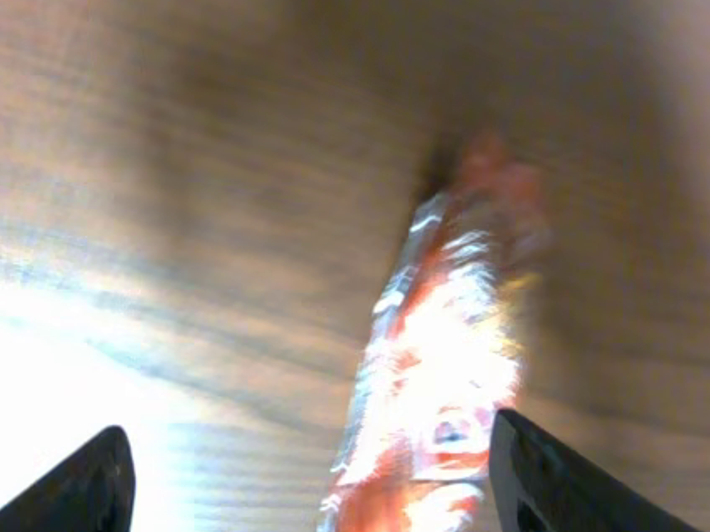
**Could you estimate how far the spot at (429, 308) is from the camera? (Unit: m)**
0.169m

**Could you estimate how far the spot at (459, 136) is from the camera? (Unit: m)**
0.174m

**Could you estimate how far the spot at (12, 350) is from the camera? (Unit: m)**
0.136m

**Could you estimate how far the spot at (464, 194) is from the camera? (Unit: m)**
0.177m

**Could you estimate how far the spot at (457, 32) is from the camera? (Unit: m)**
0.168m

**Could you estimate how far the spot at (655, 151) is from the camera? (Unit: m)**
0.203m

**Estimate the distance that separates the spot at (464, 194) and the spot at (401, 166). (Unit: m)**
0.024m

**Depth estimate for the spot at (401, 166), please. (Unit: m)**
0.168m

